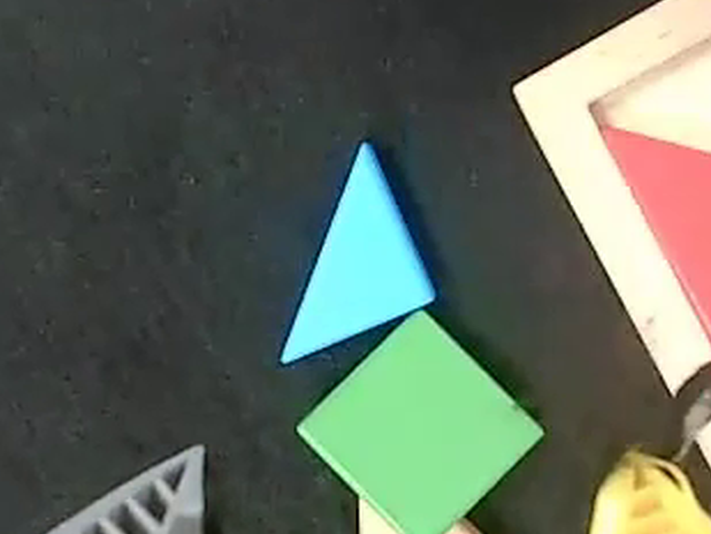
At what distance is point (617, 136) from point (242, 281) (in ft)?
0.262

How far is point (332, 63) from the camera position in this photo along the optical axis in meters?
0.213

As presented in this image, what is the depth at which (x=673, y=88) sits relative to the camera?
0.201 meters

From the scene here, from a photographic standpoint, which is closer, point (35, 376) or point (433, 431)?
point (433, 431)

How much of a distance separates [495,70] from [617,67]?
0.074ft

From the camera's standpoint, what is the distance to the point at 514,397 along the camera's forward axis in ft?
0.702

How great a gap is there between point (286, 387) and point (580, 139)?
0.077 m

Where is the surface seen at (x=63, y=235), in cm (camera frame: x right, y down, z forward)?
(-6.4, -0.7, 22.6)

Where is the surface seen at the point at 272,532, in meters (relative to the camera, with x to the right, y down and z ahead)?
(-0.018, 0.056, 0.219)

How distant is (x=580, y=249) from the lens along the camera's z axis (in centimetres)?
21.0

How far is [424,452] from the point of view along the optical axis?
0.202m

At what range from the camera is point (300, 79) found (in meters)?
0.215

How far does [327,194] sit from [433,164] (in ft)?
0.073

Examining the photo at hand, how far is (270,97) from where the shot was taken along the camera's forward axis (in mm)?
216

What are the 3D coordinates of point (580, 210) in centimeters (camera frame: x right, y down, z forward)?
(4.3, -1.1, 20.6)

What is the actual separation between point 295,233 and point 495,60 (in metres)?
0.052

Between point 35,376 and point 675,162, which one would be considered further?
point 35,376

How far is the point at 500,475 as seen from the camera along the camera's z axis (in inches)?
7.89

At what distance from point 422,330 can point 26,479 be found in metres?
0.098

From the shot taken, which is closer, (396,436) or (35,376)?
(396,436)

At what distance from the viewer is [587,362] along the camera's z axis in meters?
0.211
